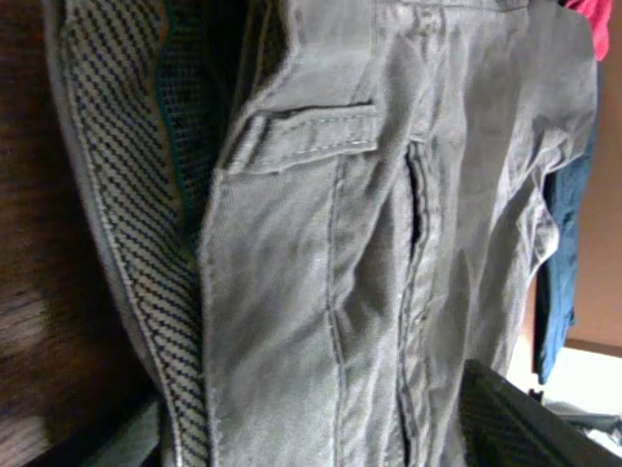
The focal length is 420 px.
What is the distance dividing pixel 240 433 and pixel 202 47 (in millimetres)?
72

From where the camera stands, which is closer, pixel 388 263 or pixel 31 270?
pixel 31 270

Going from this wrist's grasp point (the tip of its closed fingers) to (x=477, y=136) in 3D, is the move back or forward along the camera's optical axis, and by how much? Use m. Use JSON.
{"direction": "forward", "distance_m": 0.125}

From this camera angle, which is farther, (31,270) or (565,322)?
(565,322)

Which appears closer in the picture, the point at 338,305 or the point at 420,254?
the point at 338,305

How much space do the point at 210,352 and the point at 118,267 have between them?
22 millimetres

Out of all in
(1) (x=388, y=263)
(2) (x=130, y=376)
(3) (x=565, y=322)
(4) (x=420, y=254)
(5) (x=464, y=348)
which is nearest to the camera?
(2) (x=130, y=376)

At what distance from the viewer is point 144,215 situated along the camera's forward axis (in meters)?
0.07

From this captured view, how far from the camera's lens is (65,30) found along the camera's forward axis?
0.202ft

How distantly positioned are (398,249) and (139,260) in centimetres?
7.2

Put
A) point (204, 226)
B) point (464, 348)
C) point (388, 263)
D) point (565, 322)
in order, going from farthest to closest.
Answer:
1. point (565, 322)
2. point (464, 348)
3. point (388, 263)
4. point (204, 226)

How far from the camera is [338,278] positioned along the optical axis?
3.88 inches

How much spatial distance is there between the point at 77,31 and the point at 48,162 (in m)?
0.02

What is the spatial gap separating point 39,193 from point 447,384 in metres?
0.17

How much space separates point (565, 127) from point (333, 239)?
1.376 feet

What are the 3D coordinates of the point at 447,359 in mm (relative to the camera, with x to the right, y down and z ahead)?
(62, 57, 188)

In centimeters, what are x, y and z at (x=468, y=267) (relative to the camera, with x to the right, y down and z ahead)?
(8.5, 1.9, 22.5)

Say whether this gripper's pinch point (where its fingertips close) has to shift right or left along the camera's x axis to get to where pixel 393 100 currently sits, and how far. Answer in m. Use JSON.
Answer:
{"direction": "right", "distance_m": 0.018}

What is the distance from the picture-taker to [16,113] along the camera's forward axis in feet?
0.23

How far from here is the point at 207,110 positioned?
0.247 feet

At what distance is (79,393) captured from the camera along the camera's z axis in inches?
3.19

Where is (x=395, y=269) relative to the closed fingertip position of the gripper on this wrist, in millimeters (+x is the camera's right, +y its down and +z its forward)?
(21, -24, 19)

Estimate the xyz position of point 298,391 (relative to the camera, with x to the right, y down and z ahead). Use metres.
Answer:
(-0.003, 0.034, 0.090)

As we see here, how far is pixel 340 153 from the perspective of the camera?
0.09 m

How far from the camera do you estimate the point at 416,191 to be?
0.462ft

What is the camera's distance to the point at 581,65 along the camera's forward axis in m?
0.39

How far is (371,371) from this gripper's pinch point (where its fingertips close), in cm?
1.8
